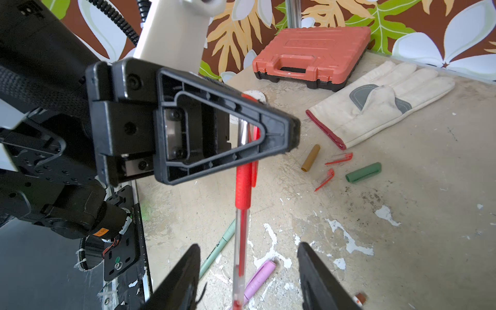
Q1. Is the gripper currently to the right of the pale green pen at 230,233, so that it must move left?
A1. yes

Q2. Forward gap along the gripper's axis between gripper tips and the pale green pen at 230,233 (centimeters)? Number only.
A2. 15.4

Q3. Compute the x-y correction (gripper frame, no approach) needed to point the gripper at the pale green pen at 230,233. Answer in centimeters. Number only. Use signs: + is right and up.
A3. -3.2, -16.5

